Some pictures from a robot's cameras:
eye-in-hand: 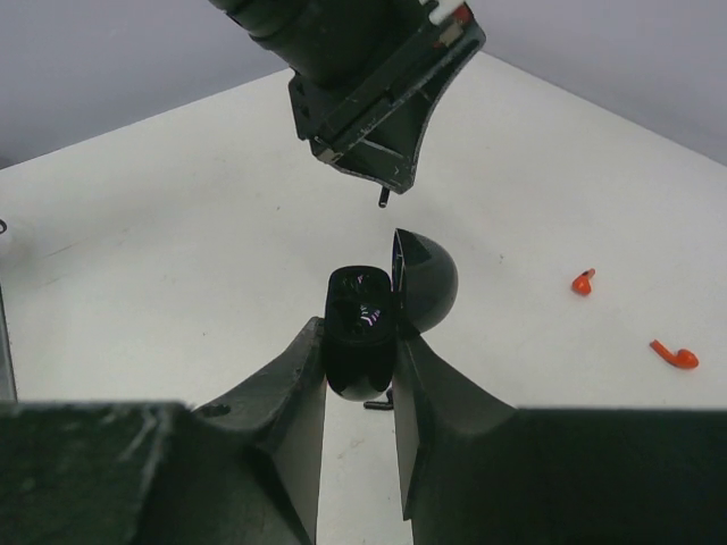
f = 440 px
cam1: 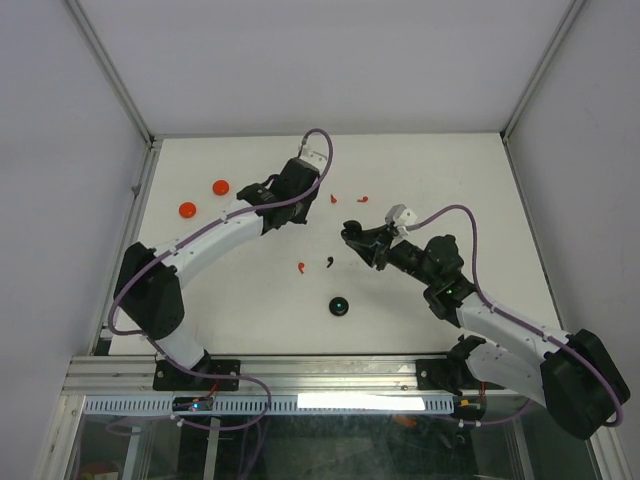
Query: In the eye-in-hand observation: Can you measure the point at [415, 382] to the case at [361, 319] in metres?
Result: Around 0.038 metres.
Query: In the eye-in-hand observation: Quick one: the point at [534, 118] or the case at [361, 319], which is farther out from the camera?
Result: The farther one is the point at [534, 118].
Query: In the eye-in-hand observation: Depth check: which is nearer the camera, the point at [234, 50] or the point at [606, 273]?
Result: It's the point at [606, 273].
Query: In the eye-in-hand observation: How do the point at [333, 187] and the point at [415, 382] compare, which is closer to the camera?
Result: The point at [415, 382], it seems.
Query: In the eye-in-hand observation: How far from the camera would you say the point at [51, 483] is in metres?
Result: About 0.031 metres from the camera.
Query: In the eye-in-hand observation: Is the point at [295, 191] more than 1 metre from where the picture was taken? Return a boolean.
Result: false
